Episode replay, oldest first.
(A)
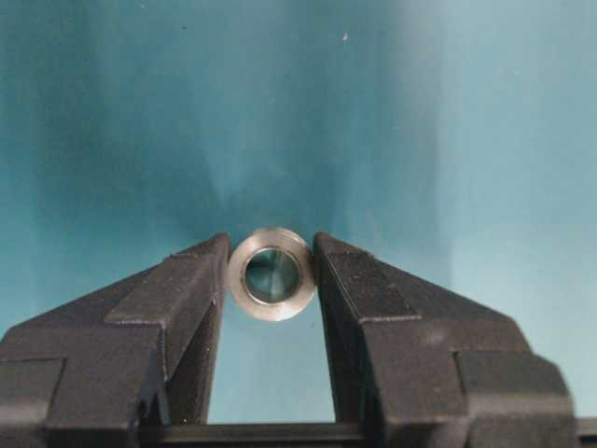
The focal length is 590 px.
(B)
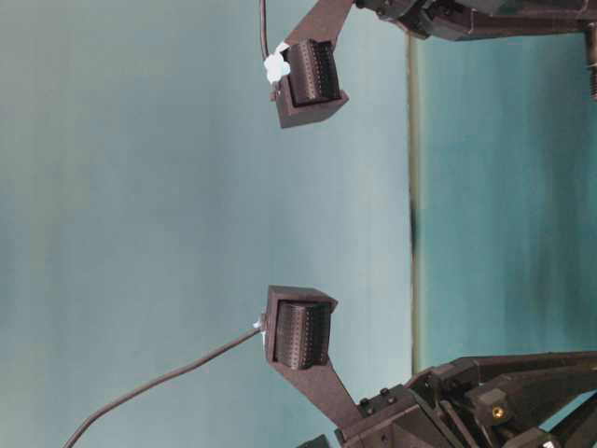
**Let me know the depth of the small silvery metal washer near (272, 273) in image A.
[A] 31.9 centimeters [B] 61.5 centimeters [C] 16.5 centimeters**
[C]

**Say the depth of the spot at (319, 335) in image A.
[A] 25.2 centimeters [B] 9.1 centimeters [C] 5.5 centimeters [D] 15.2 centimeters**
[D]

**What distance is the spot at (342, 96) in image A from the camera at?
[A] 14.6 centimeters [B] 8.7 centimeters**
[A]

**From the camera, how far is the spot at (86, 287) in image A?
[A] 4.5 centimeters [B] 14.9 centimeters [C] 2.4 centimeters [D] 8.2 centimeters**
[B]

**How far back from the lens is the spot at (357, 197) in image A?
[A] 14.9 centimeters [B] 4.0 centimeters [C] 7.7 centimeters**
[A]

